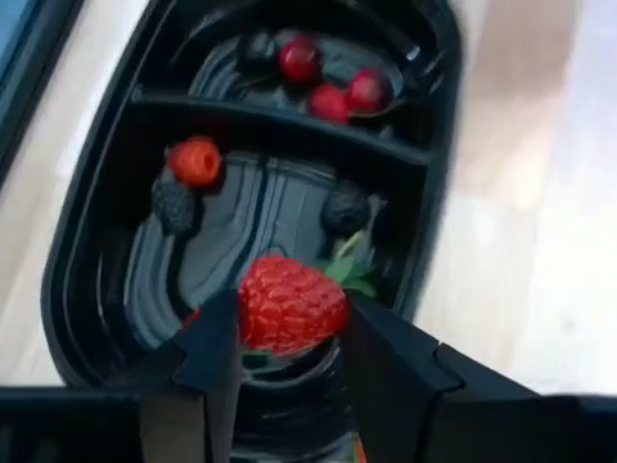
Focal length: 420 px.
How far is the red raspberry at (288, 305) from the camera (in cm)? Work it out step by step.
True size ≈ 2.4 cm
Edge pixels: (241, 305), (347, 305)
Size in pixels = 347 − 241 = 106 px
Depth = focal length × true size / size in pixels = 420 × 2.4 / 106 = 9.5 cm
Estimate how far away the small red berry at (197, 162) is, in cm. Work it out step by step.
True size ≈ 2.6 cm
Edge pixels: (173, 174), (218, 152)
Size in pixels = √((218 − 173)² + (174 − 152)²) = 50 px
Depth = focal length × true size / size in pixels = 420 × 2.6 / 50 = 21.8 cm
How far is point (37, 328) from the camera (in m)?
0.224
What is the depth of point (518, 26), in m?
0.232
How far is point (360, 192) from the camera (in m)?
0.204
